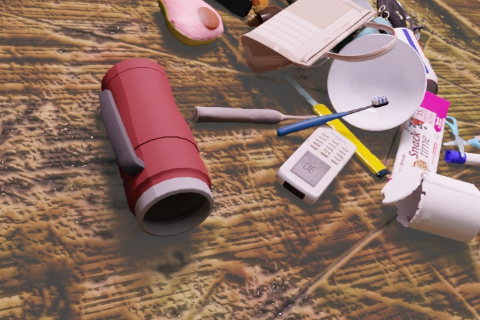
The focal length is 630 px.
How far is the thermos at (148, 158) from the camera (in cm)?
67.3
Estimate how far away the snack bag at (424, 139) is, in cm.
92.7
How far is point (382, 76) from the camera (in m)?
0.903
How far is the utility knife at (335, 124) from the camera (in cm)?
90.0
